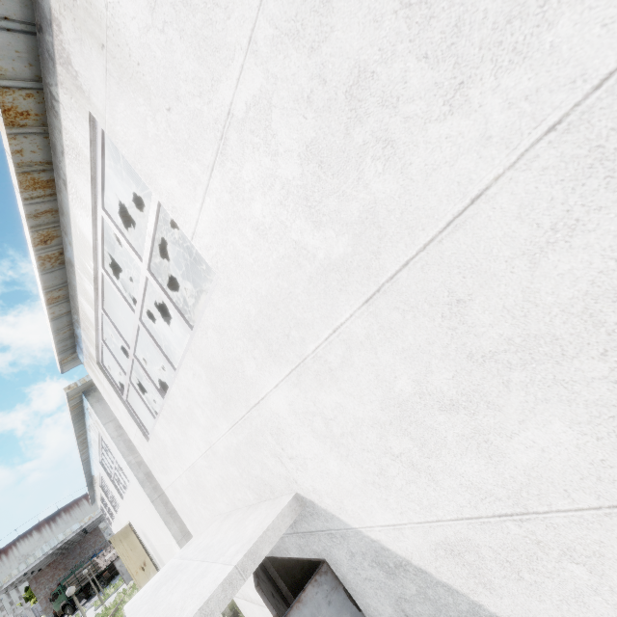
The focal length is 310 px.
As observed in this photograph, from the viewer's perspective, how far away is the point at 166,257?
750cm

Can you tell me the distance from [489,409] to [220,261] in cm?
202

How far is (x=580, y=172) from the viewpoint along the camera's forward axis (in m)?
1.00

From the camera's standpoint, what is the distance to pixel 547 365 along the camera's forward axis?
4.13 feet

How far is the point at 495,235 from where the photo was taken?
1209 mm

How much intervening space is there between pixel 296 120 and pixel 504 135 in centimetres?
96

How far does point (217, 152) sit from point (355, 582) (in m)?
3.92

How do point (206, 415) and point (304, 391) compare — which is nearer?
point (304, 391)

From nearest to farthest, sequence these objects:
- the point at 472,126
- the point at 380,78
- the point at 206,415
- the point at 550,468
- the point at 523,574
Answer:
the point at 472,126
the point at 380,78
the point at 550,468
the point at 523,574
the point at 206,415

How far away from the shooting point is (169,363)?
13.6 ft

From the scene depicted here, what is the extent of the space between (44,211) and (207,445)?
4018 mm

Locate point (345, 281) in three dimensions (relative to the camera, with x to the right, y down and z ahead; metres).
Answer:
(0.21, -0.15, 1.74)

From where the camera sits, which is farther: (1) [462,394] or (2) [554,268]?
(1) [462,394]

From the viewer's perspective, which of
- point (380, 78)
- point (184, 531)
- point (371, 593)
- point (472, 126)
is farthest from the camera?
point (184, 531)

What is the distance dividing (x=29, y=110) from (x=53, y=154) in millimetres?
542

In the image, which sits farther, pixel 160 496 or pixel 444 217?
pixel 160 496

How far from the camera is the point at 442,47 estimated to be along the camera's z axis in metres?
1.10

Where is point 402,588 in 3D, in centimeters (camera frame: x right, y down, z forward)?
(76, 227, 250)

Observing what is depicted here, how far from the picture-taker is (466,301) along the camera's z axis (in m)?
1.37

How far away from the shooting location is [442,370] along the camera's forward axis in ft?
5.13

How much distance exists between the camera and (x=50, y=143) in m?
3.76

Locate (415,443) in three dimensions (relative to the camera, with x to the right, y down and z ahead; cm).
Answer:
(64, 82, 186)

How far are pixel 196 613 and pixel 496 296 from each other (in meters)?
2.94
